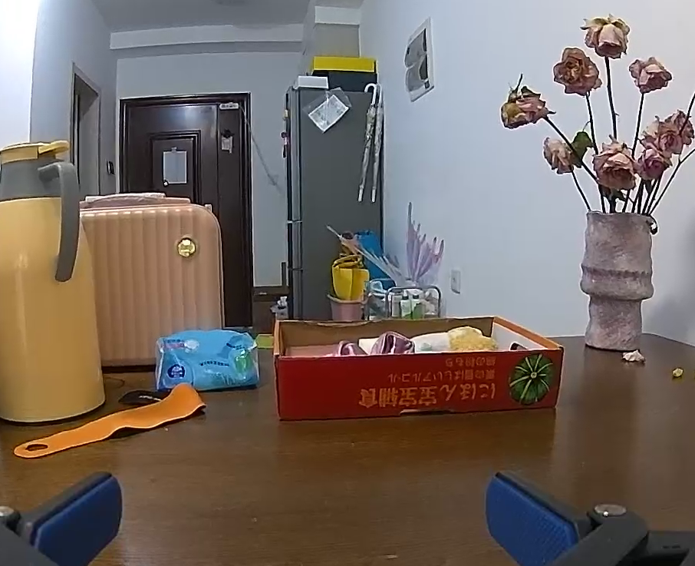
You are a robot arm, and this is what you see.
In this picture, how far from the camera is pixel (x=153, y=124), in inches? Leave out the unit. Answer: 188.5
Camera distance of pixel (x=265, y=63), in inches? Leave out the unit. Answer: 192.8
Which is further into the scene, pixel (x=87, y=210) or pixel (x=126, y=40)? Answer: pixel (x=126, y=40)
Depth reading at pixel (x=632, y=201), in inches? Leave out the unit. Answer: 35.7
Estimate depth: pixel (x=557, y=145). Use inches. Leave out the unit. Answer: 38.2
Measure pixel (x=557, y=145) to pixel (x=126, y=40), straight line. Use inches. Leave out the unit. Answer: 177.0
please estimate depth for pixel (x=535, y=435)
Use inches. Leave out the unit. Answer: 21.4
how far is pixel (x=632, y=201) from pixel (x=87, y=210) in real life
Use inches. Leave out the unit. Answer: 34.7
